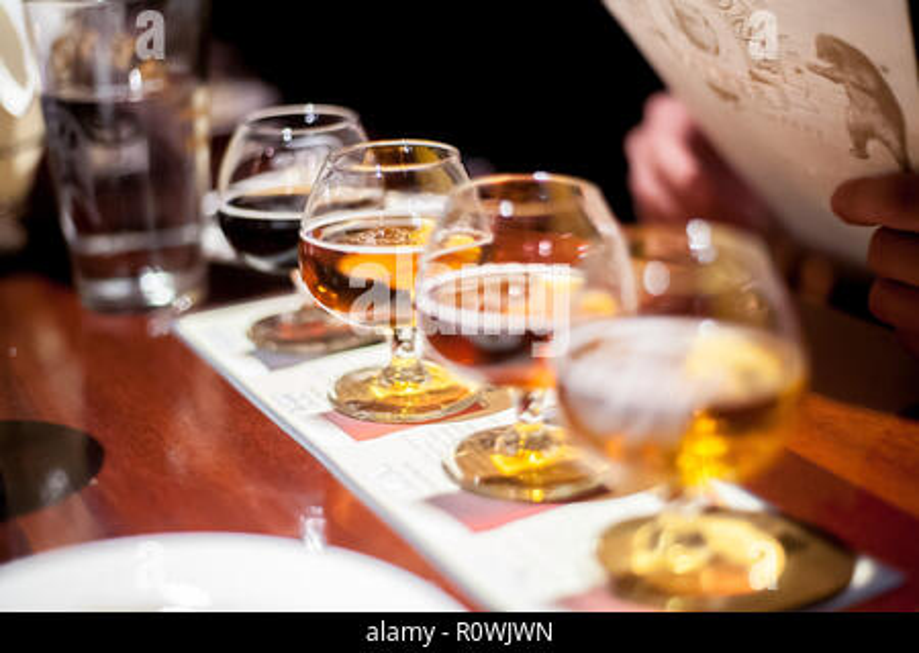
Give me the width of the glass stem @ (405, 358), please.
10 millimeters
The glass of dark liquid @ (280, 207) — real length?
94 millimeters
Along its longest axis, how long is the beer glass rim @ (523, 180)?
44 millimeters
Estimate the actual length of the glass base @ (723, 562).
73 millimeters
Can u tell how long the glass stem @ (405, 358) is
20 millimeters
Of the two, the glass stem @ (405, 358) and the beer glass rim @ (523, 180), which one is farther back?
the glass stem
